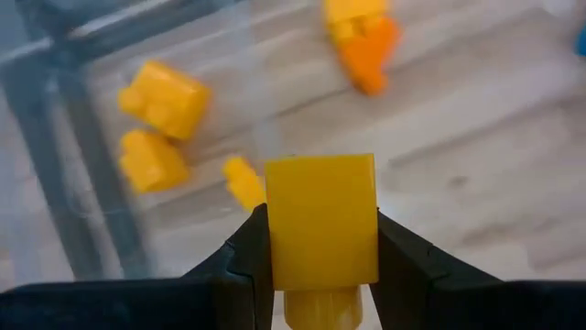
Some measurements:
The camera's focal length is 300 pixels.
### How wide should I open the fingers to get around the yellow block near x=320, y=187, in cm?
~3 centimetres

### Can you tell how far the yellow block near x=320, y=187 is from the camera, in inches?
~3 inches

